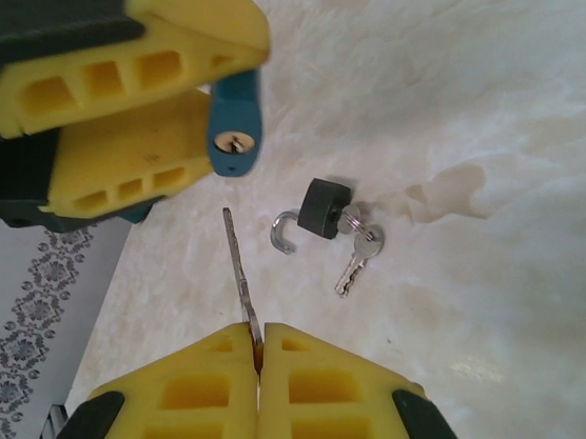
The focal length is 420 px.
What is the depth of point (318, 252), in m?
0.246
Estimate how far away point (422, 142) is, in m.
0.211
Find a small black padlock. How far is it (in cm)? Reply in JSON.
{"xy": [326, 199], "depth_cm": 23.7}
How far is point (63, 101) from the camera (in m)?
0.086
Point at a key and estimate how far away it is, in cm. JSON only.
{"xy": [370, 239], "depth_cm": 20.9}
